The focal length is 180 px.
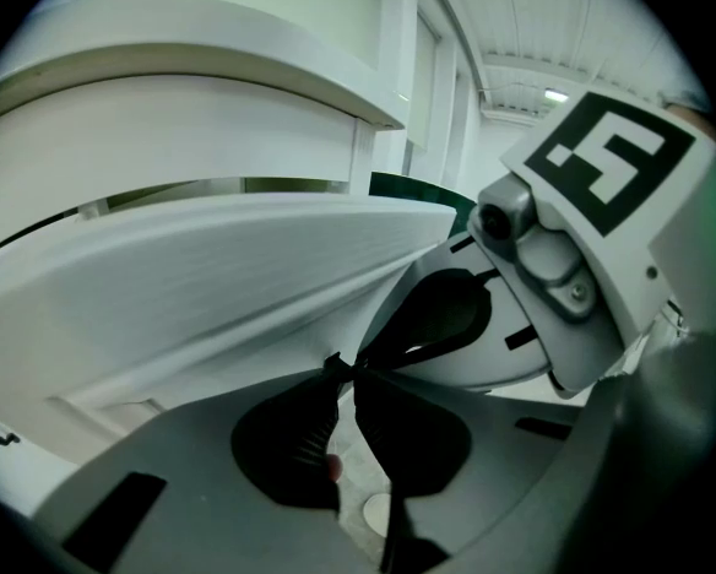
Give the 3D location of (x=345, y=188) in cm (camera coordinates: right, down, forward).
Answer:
(-1.6, -13.1, 22.7)

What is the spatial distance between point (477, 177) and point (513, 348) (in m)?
3.91

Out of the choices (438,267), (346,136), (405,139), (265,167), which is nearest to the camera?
(438,267)

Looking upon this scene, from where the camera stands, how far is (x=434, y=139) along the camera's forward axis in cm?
143.5

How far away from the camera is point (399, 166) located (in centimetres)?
106.3

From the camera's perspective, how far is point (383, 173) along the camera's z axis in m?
0.37

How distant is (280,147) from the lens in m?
0.14

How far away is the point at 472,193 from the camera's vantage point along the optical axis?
2858mm

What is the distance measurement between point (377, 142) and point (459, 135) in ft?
5.95

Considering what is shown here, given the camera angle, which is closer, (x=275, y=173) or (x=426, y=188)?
(x=275, y=173)

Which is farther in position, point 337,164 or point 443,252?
point 337,164

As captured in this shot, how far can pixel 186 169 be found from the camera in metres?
0.09

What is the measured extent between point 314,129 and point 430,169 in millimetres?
1908

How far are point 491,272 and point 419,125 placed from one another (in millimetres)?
1940

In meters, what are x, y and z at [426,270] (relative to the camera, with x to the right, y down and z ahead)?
(0.043, -0.010, 0.115)

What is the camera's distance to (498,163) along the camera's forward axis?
8.028 ft

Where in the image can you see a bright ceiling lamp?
(553,95)

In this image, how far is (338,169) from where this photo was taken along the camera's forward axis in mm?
204
